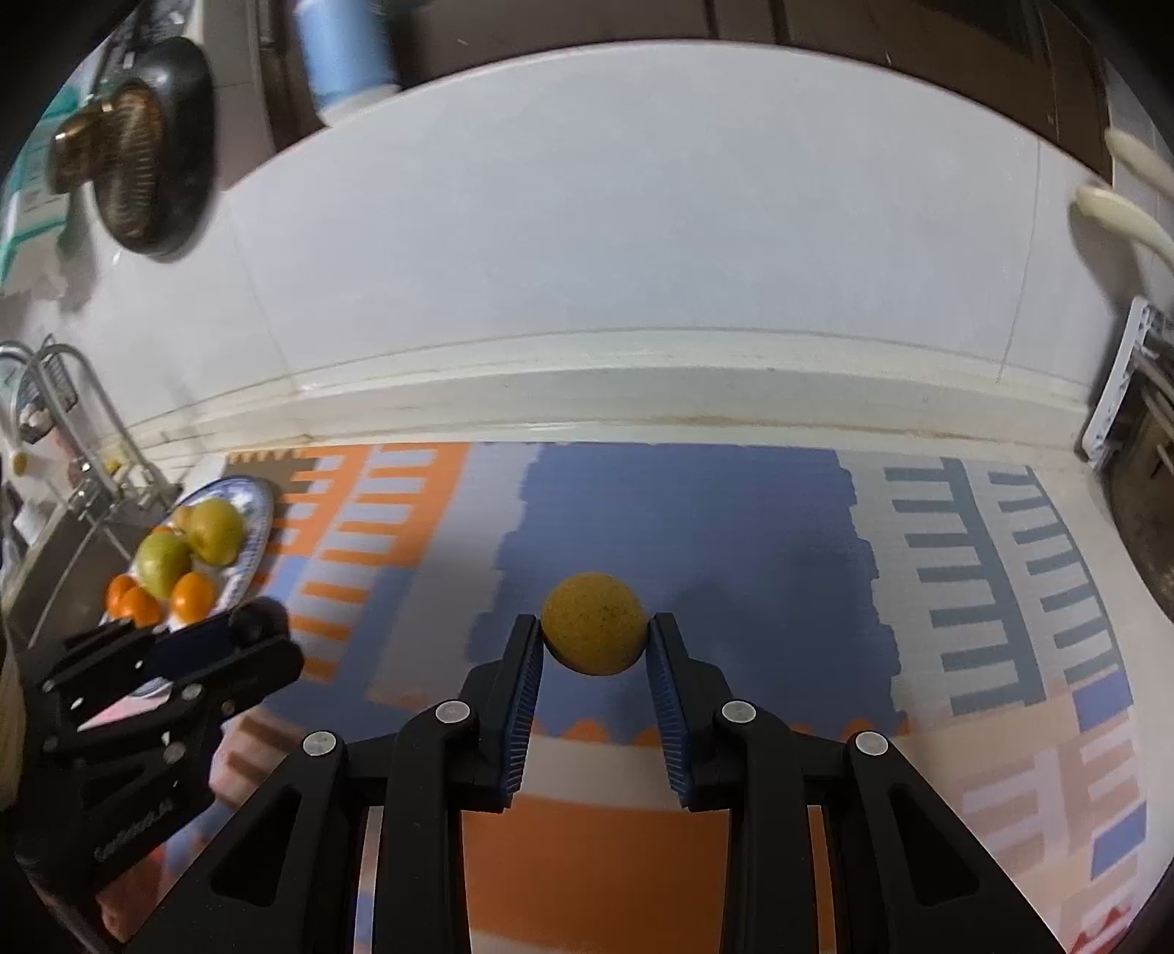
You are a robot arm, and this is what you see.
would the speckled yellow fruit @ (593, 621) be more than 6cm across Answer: no
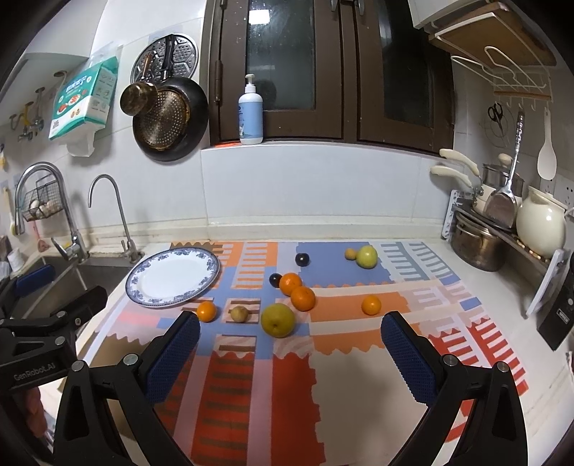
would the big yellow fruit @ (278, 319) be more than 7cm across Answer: no
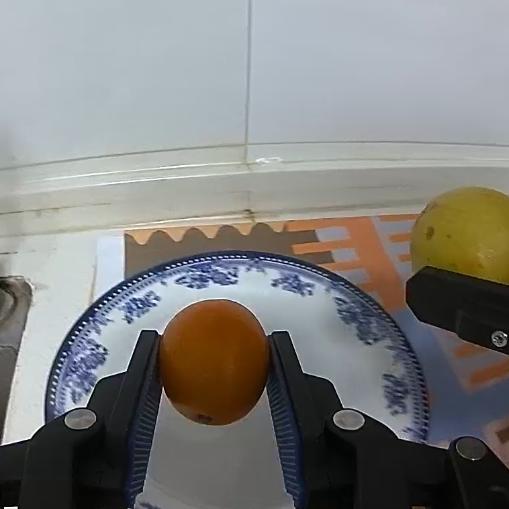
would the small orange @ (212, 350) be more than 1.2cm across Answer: yes
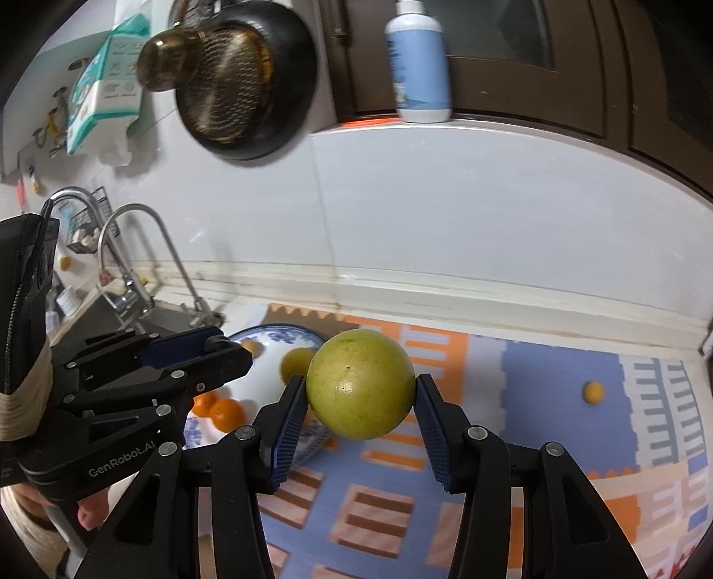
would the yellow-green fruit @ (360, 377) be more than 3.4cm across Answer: yes
